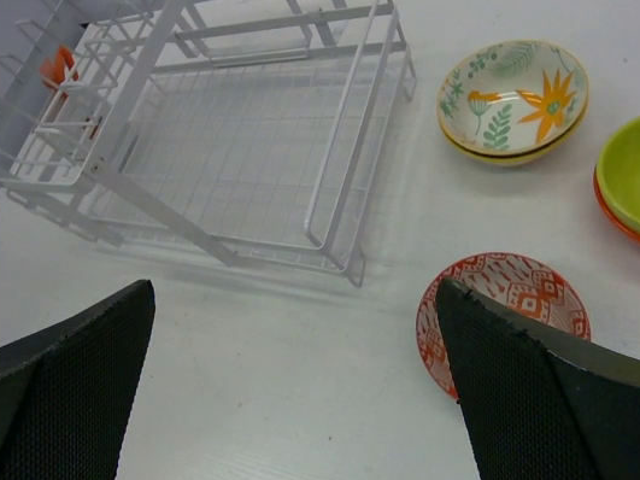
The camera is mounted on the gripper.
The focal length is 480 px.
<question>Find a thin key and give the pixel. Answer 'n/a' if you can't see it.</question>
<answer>n/a</answer>
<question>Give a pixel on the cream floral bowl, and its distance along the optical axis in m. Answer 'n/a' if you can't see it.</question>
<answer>(x=514, y=98), 0.45m</answer>
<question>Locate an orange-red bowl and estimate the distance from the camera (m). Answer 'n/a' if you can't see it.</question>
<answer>(x=618, y=218), 0.34m</answer>
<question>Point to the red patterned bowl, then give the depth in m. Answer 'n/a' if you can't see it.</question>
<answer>(x=524, y=287), 0.37m</answer>
